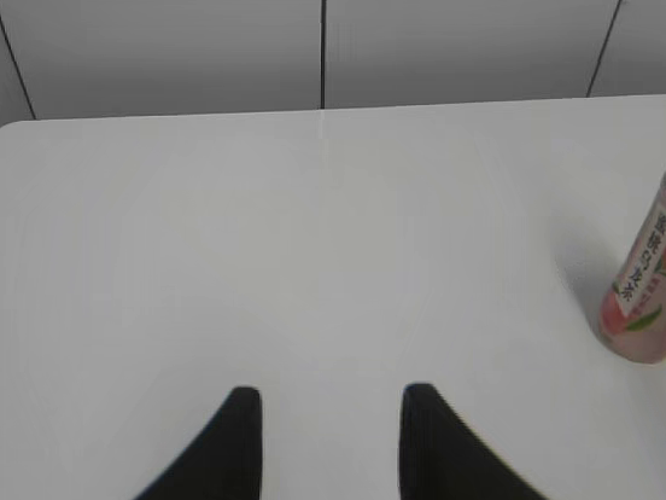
> How far is the fingertip position from the bottle at [649, 309]? Answer in a sentence.
The bottle at [649, 309] is located 39.4 centimeters from the end effector's fingertips.
